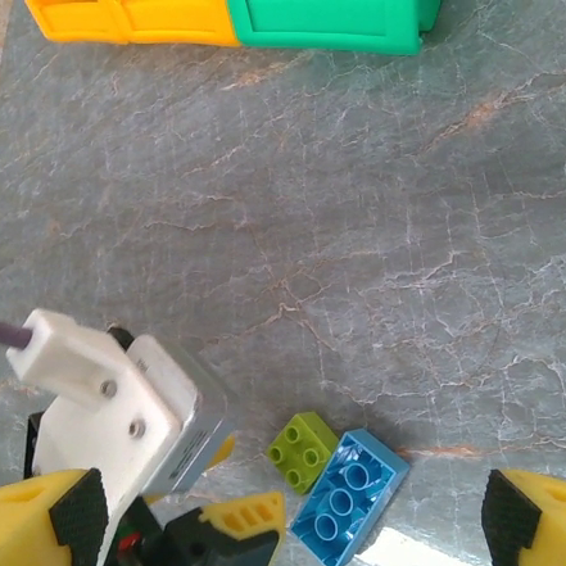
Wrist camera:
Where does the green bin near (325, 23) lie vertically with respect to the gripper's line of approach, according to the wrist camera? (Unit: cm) up 9.0 cm
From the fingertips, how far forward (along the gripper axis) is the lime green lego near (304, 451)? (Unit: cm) about 13.8 cm
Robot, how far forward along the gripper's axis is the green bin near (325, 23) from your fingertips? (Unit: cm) about 23.5 cm
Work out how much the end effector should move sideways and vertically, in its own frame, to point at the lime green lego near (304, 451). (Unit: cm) right 0.7 cm, down 11.6 cm
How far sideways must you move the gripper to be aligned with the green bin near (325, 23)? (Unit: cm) right 1.8 cm
